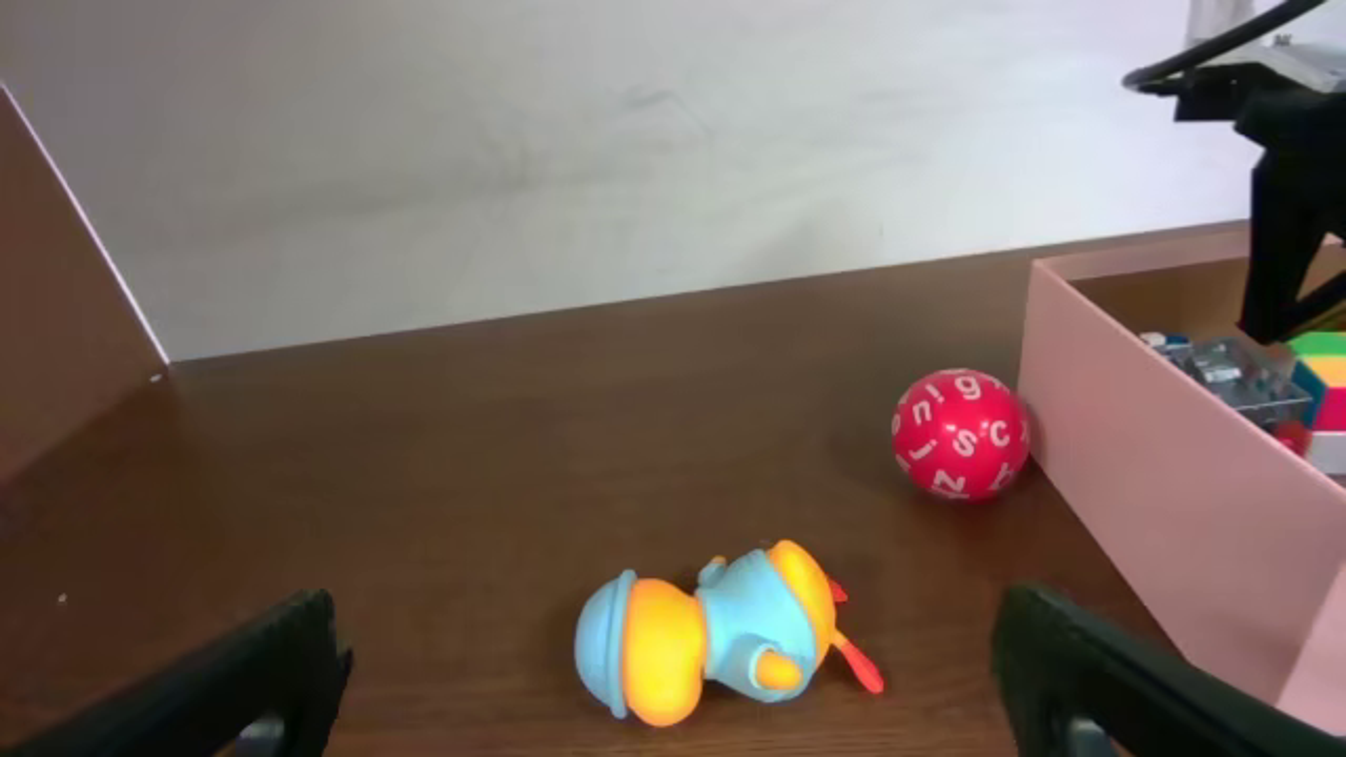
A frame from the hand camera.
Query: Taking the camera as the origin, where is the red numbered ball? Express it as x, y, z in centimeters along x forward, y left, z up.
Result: (31.9, -13.2, -1.7)
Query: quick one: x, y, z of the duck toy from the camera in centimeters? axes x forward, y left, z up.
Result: (24.9, -2.5, -9.2)
